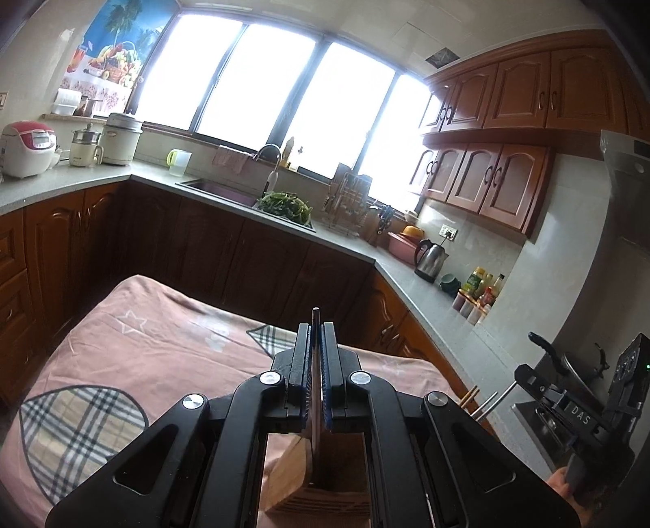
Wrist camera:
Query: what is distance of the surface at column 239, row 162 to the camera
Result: I'd estimate 1.57 metres.
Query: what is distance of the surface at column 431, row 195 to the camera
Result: I'd estimate 1.44 metres.
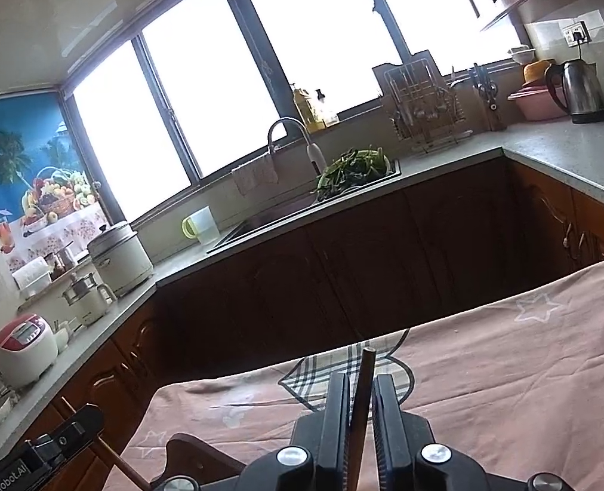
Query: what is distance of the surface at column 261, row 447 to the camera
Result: I'd estimate 0.37 metres.
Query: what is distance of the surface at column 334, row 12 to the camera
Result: I'd estimate 1.67 metres.
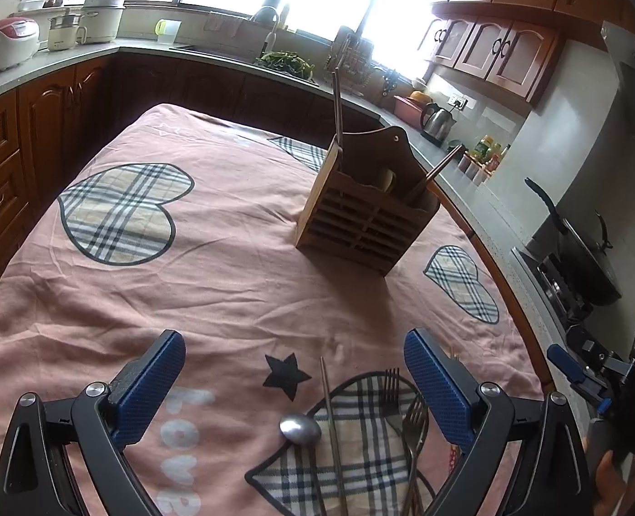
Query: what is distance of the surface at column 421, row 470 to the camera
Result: I'd estimate 0.21 metres.
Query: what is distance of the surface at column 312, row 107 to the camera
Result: I'd estimate 1.28 metres.
